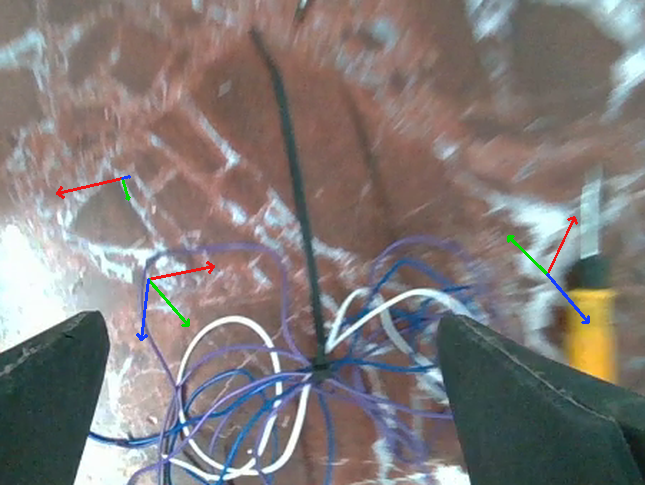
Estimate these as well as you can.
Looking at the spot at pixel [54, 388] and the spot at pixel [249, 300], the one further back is the spot at pixel [249, 300].
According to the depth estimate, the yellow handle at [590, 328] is twenty-seven centimetres from the camera.
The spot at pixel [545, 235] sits twenty-nine centimetres from the camera.
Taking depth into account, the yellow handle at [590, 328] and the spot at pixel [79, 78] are twenty-nine centimetres apart.
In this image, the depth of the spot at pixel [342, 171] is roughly twenty-nine centimetres.
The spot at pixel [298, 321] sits twenty-eight centimetres from the camera.
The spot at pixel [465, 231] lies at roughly twenty-nine centimetres from the camera.
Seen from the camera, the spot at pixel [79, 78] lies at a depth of twenty-nine centimetres.
